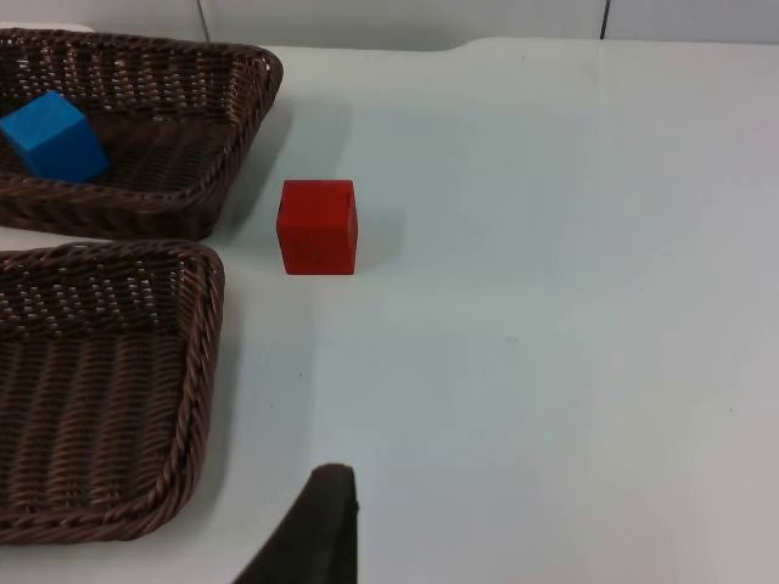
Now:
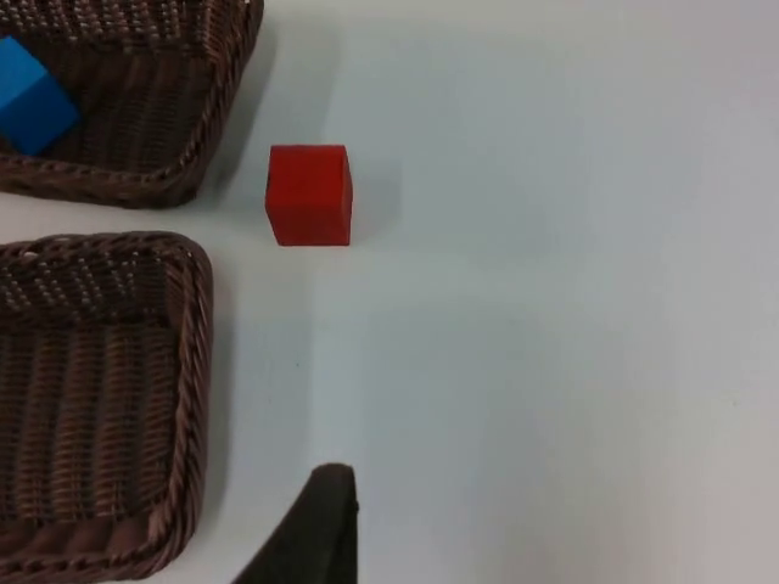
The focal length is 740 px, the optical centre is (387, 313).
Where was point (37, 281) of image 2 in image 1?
[55, 287]
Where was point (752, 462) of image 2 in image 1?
[750, 462]
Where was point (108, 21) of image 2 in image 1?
[142, 91]
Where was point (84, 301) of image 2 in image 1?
[99, 309]
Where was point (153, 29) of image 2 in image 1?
[182, 98]
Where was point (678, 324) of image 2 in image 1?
[668, 340]
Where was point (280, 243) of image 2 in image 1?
[288, 272]
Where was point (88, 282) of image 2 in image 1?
[104, 289]
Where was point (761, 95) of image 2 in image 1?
[731, 158]
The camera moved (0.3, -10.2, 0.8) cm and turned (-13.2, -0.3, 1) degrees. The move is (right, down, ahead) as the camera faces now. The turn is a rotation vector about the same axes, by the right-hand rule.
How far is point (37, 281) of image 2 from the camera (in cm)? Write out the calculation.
Same point in image 1: (55, 287)
Lens distortion: small
With the camera's turn undone = (55, 287) rotated by (13.2, 0.3, -1) degrees = (46, 118)
Disparity in y = 118 - 281 = -163 px
Pixels from centre = 118 - 313 = -195 px
Depth = (focal length * move down - pixels from centre * move ahead) / disparity = (740 * (-10.2) - (-195) * 0.8) / (-163) = (-7548 - (-156)) / (-163) = -7392 / (-163) = 45.3 cm
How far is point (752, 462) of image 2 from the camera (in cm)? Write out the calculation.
Same point in image 1: (750, 462)
Lens distortion: small
With the camera's turn undone = (750, 462) rotated by (13.2, 0.3, -1) degrees = (749, 283)
Disparity in y = 283 - 462 = -179 px
Pixels from centre = 283 - 313 = -30 px
Depth = (focal length * move down - pixels from centre * move ahead) / disparity = (740 * (-10.2) - (-30) * 0.8) / (-179) = (-7548 - (-24)) / (-179) = -7524 / (-179) = 42.0 cm
